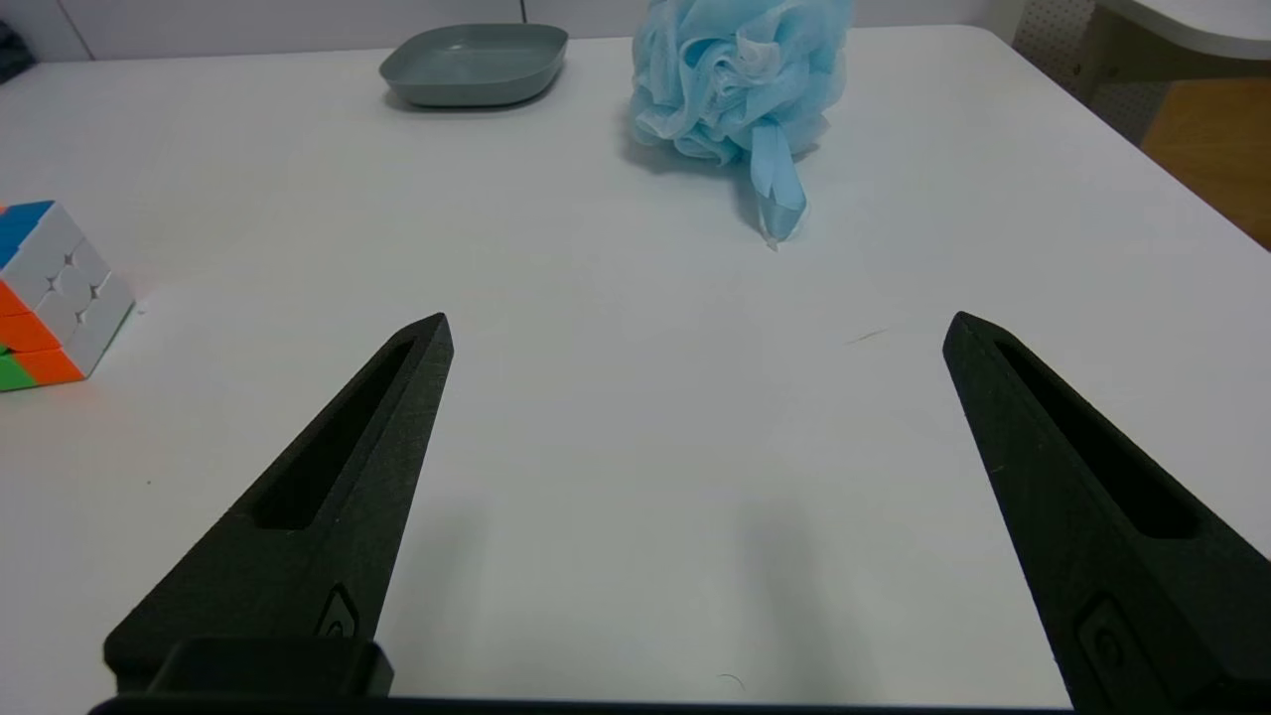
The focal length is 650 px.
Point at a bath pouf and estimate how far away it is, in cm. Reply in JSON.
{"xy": [739, 74], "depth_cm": 32.9}
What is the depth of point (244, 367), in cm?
27.6
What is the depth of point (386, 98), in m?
0.489
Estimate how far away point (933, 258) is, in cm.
31.2
